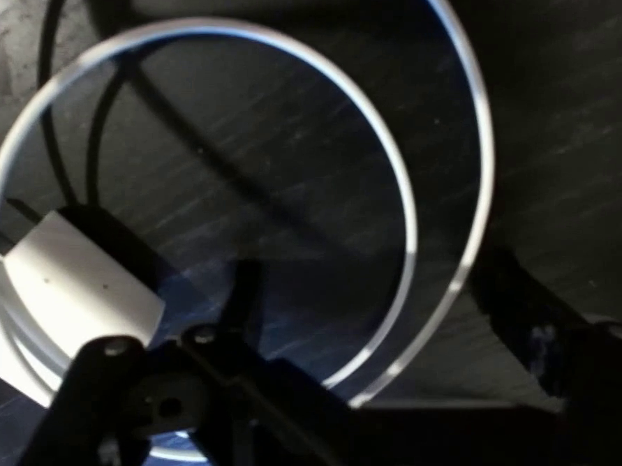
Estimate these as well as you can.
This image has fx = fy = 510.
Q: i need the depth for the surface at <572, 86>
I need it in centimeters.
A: The camera is 14.2 centimeters from the surface at <572, 86>.
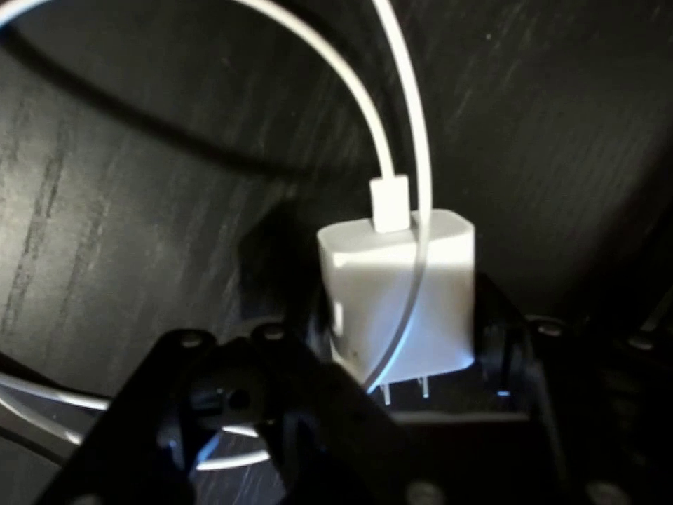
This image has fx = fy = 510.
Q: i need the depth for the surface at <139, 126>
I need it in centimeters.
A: The camera is 13.9 centimeters from the surface at <139, 126>.
